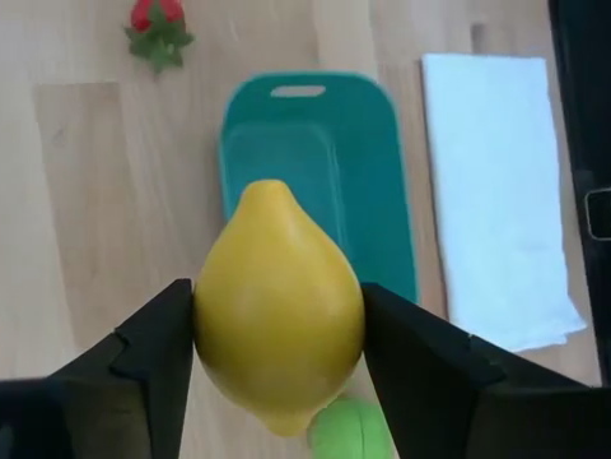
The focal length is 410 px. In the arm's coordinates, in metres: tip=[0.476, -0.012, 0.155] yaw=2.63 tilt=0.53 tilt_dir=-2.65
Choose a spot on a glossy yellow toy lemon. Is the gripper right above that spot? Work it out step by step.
Glossy yellow toy lemon: at (276, 313)
Spot straight below the gripper: (287, 305)
Error right in the image ≈ -0.011 m
Error up in the image ≈ 0.001 m
Image right, in the arm's axes = (cos(yaw), sin(yaw)) = (cos(2.63), sin(2.63)) = (-0.872, 0.490)
Image up, in the arm's axes = (-sin(yaw), cos(yaw)) = (-0.490, -0.872)
Move = error right * image right + error up * image up = -0.011 * (-0.872, 0.490) + 0.001 * (-0.490, -0.872) = (0.009, -0.006) m
Target = tip + move = (0.476, -0.012) + (0.009, -0.006) = (0.485, -0.018) m
Length of the move = sqrt(0.009^2 + (-0.006)^2) = 0.011 m
Lined up (within 0.02 m)? 0.011 < 0.02, so yes
